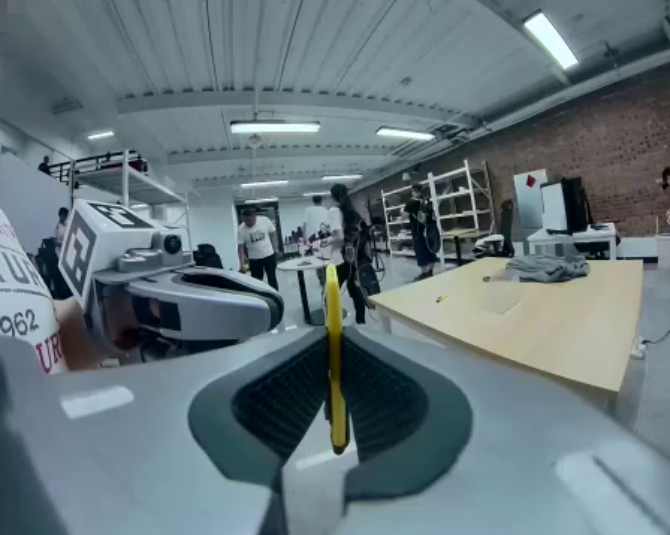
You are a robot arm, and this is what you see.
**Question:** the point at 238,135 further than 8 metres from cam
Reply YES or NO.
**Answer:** NO

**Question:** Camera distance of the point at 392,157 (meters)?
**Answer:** About 4.9 metres

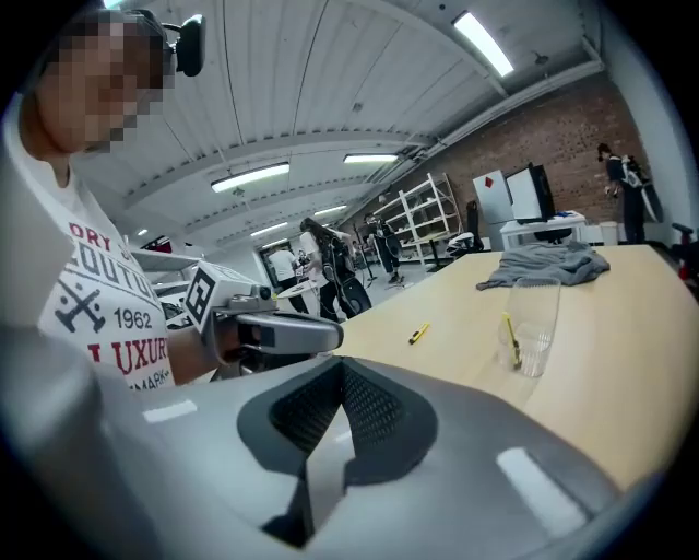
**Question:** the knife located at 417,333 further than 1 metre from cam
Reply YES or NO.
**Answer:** NO

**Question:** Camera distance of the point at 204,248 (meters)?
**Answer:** About 4.1 metres

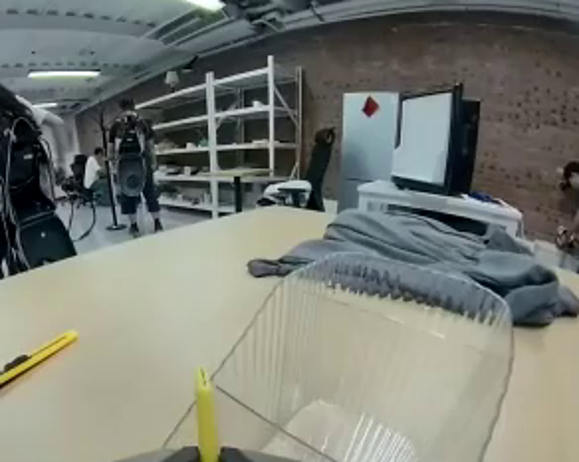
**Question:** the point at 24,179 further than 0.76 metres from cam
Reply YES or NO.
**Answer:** YES

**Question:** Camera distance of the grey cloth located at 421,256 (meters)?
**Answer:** About 0.5 metres

